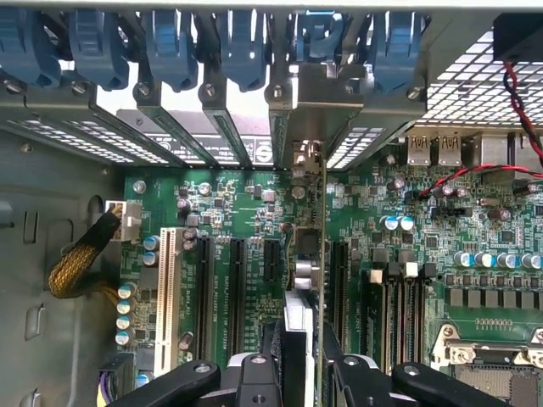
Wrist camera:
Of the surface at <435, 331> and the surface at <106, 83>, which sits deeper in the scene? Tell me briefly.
the surface at <435, 331>
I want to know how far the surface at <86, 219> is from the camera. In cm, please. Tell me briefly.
Close to 18.6 cm.
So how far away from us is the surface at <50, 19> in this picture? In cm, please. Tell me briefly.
Somewhere near 9.1 cm.
